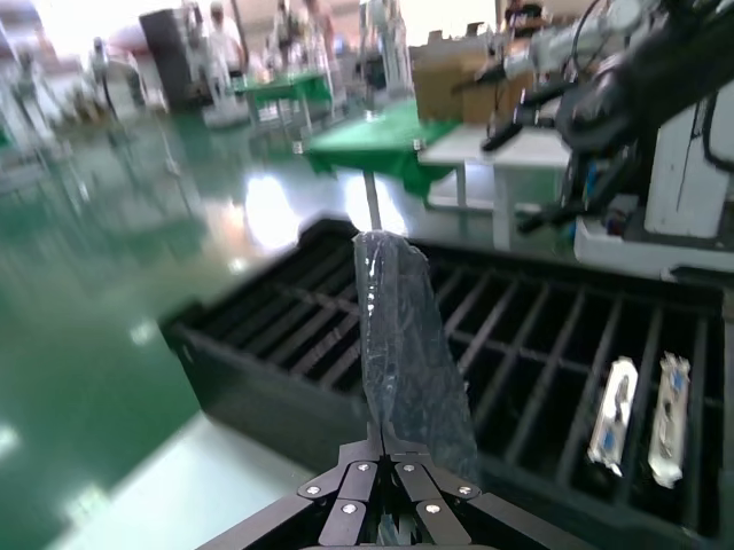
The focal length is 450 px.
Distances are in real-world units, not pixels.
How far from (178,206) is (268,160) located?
121.6 centimetres

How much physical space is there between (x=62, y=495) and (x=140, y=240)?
221.2cm

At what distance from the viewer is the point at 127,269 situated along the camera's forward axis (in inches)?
116.24

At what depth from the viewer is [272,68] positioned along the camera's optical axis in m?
5.919

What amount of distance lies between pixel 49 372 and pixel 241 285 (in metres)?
2.025

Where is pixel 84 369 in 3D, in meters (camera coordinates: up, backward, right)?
(-0.451, -2.077, -1.303)

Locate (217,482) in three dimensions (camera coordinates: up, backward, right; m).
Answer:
(-0.248, -0.528, -0.173)

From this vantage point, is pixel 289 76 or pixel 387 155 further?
pixel 289 76

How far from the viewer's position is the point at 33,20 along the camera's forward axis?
6.349 m

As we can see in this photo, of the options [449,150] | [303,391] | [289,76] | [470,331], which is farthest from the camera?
[289,76]

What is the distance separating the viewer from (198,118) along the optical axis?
7257 millimetres

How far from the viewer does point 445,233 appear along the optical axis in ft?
8.288

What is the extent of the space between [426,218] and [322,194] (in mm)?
1198

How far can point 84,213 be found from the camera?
406.6cm

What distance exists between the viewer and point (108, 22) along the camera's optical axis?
7103mm

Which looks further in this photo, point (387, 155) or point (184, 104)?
point (184, 104)

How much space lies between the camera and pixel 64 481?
5.022ft

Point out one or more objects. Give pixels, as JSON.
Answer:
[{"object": "bag", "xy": [401, 334]}]
